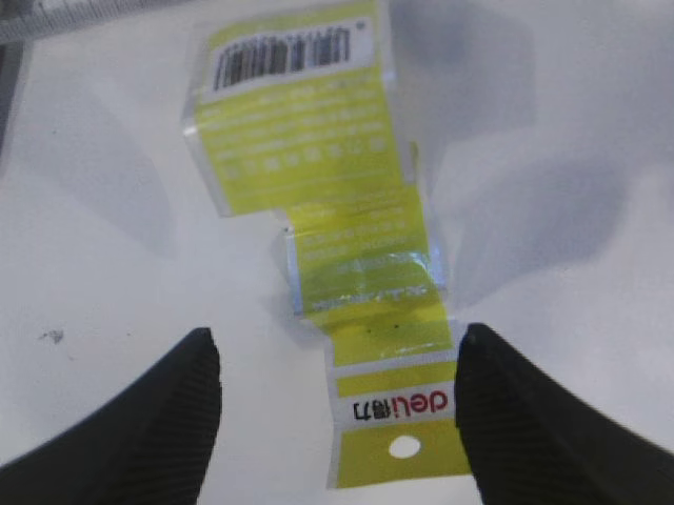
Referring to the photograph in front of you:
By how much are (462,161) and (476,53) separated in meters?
0.024

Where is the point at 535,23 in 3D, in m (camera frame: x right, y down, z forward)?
(0.040, -0.043, 0.107)

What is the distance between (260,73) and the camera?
9.1 cm

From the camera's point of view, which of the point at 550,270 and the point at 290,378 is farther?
the point at 290,378

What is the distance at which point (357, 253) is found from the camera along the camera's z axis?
0.127m

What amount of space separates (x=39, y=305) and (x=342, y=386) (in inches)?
3.75

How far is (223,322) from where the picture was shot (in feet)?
0.504

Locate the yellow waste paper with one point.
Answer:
(317, 201)

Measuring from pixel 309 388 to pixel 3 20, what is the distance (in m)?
0.124

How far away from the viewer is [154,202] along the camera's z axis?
0.137 meters

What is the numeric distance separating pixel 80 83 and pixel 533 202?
11.2cm

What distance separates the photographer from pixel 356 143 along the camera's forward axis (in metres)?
0.089

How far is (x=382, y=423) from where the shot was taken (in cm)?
14.0

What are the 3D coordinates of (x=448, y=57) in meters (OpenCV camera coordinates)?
(0.023, -0.038, 0.112)

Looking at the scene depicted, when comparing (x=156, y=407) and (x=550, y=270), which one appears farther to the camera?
(x=550, y=270)

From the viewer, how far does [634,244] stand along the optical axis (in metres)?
0.127

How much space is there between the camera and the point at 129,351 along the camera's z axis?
0.164 meters

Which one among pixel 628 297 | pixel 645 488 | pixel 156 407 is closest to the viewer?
pixel 645 488
